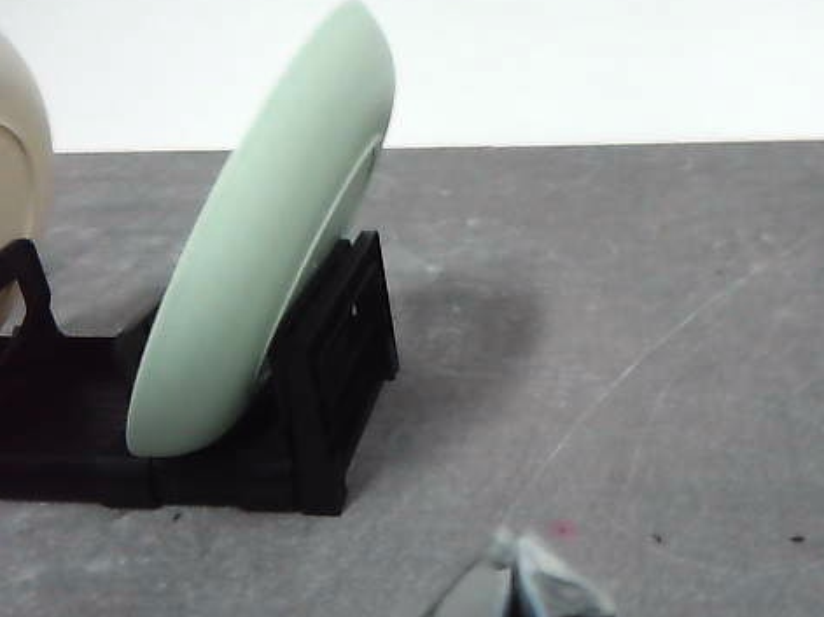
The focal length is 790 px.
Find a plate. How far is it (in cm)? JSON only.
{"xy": [286, 193], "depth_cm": 23.8}
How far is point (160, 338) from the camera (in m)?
0.23
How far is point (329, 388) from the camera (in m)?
0.31
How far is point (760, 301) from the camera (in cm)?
46.0
